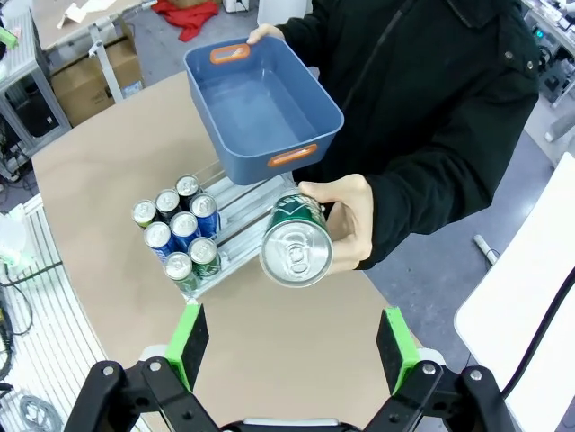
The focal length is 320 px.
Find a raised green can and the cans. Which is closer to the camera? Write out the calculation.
Raised green can: at (296, 241), depth ≈ 21.7 cm
Cans: at (177, 229), depth ≈ 58.9 cm
Comparison: 21.7 < 58.9
Closer: raised green can
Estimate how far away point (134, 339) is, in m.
0.62
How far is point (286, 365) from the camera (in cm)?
64.1
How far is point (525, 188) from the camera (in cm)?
212.5
